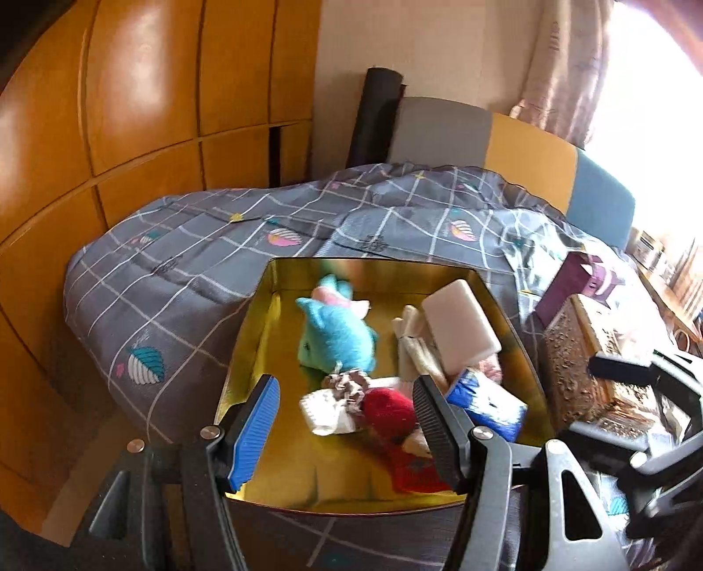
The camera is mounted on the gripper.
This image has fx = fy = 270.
Check which of the spot at pixel (328, 146) and the blue plush at pixel (336, 336) is farther from the camera. -> spot at pixel (328, 146)
Estimate the distance between the camera and the spot at pixel (168, 423). I need it in cm. Just the number. -> 21.0
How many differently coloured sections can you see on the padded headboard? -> I can see three differently coloured sections on the headboard.
How far is the bed at pixel (175, 263) from where the picture was taken in cm? Just the number. -> 39.9
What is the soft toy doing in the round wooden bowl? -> It's lying in a rectangular gold tray, not a wooden bowl.
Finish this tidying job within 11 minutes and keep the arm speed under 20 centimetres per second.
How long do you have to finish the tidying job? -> I have 11 minutes to finish it.
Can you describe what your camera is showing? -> A shiny open container of mixed items, including a soft toy and some cloth pieces, rests on a patterned bedspread in a room with curved wood panelling and a bright window, with black gripper parts in the foreground.
Let me know the depth of the spot at pixel (121, 375). I need it in cm. Just the number. -> 23.6
